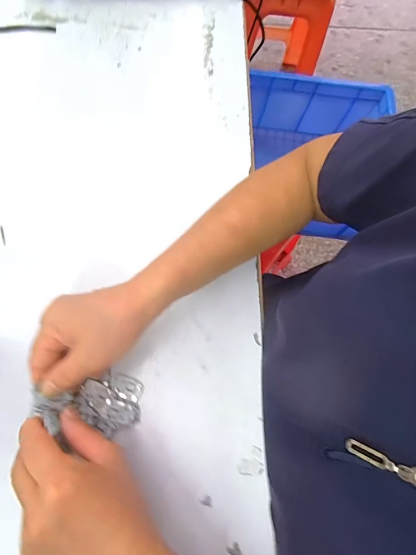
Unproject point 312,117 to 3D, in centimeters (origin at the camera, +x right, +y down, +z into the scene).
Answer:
(23.7, -36.6, 77.8)

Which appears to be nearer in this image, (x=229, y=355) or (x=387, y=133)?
(x=387, y=133)

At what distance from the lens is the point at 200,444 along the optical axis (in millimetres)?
318

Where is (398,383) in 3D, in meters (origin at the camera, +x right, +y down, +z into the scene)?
(0.110, 0.062, 0.202)

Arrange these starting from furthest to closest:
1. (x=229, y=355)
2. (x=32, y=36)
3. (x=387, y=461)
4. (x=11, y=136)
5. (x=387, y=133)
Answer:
(x=32, y=36) > (x=11, y=136) > (x=229, y=355) > (x=387, y=133) > (x=387, y=461)

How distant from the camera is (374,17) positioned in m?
1.674

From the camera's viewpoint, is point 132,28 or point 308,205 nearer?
point 308,205

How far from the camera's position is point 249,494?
0.310 m

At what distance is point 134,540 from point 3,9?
0.659 meters

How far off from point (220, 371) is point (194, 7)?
1.698ft

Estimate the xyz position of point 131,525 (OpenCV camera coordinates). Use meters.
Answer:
(-0.052, 0.167, 0.223)

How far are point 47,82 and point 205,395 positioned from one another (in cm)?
44.4

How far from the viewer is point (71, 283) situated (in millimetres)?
365

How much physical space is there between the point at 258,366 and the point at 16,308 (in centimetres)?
26.0

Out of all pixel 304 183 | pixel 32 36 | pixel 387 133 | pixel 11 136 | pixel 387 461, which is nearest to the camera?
pixel 387 461

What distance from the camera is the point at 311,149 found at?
31.8 cm

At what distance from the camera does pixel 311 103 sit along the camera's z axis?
743 mm

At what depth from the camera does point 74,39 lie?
1.495ft

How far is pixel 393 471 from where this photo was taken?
0.192 metres

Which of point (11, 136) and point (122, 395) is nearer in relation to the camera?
point (122, 395)

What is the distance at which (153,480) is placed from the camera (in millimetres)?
303

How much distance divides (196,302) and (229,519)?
201mm

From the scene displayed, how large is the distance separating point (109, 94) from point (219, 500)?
486 millimetres
